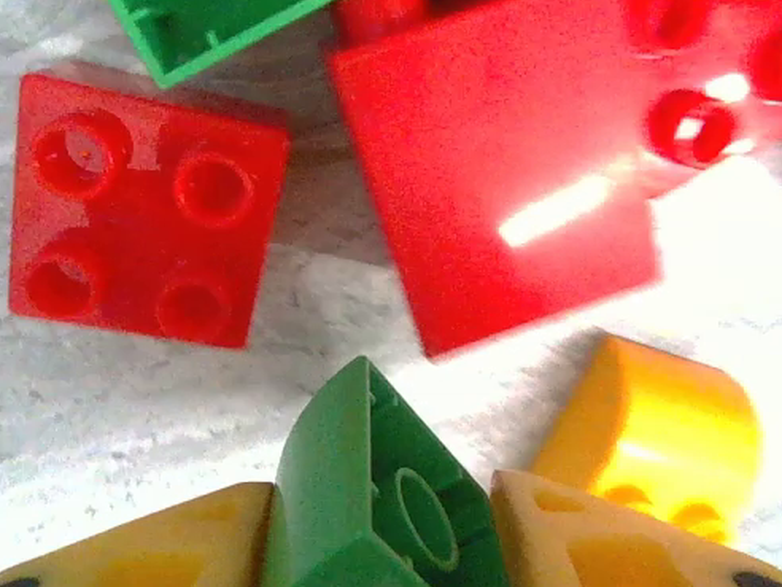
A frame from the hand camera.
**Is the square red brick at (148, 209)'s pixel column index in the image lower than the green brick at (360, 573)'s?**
yes

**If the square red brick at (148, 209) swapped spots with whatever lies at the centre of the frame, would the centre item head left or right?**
left

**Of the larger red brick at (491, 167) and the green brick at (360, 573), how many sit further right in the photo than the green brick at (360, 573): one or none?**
one

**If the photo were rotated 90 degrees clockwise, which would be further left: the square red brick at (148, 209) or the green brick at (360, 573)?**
the green brick

